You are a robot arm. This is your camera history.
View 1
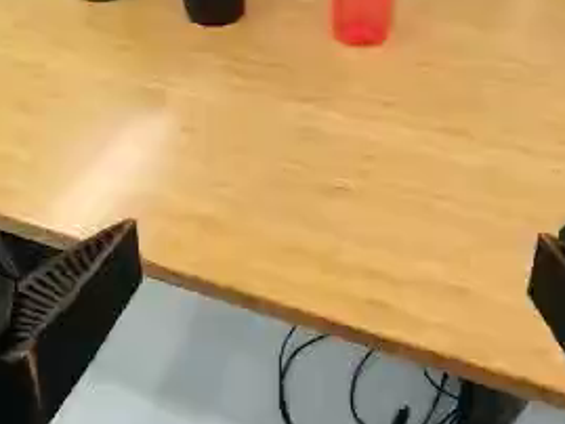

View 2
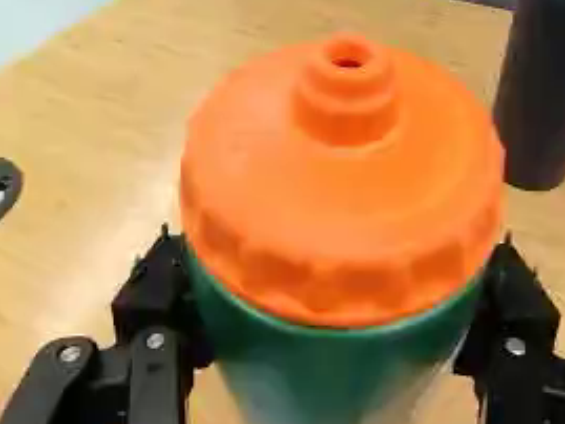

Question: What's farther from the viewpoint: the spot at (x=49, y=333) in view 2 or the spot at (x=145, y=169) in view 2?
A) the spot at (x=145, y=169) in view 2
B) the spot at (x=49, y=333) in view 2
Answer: A

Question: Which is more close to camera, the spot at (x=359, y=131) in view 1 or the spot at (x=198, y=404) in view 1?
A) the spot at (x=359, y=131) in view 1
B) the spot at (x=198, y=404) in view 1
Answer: A

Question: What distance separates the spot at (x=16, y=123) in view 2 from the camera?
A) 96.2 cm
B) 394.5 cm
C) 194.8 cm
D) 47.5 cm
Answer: D

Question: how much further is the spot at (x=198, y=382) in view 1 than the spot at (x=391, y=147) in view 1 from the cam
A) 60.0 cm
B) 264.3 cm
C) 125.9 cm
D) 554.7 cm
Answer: A

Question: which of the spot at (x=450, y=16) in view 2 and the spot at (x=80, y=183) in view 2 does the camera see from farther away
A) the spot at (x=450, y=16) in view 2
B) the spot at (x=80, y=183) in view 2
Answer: A

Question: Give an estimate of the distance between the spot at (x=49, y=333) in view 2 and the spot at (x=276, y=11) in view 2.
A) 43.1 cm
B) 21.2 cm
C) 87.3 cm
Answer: A

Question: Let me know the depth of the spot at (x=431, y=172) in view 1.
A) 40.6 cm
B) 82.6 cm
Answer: A

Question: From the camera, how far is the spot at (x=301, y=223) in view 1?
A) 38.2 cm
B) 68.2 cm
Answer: A

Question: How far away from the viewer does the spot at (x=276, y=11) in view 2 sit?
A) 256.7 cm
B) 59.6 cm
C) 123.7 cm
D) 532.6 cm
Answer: B

